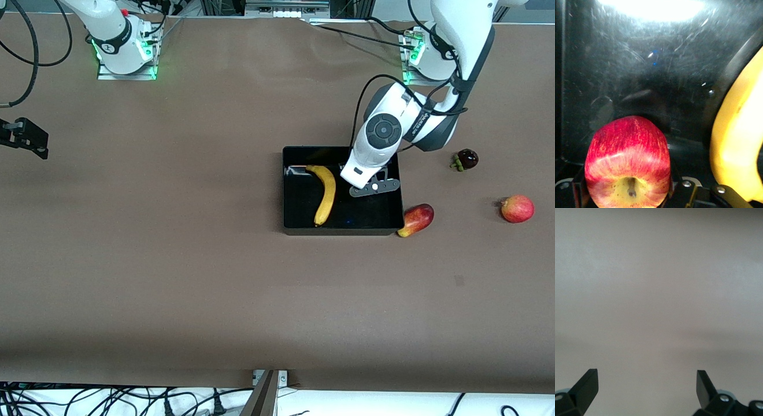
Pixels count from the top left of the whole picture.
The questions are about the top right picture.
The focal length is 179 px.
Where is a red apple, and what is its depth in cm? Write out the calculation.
Pixel: (628, 162)
Opposite edges: (585, 162), (670, 162)
Span in the image = 670 - 585 = 85 px
Actual span ~ 6.0 cm
Distance from the camera = focal length * actual span / span in the image = 179 * 6.0 / 85 = 12.6 cm
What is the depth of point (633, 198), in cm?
13.4
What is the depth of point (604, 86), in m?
0.174
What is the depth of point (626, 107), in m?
0.179
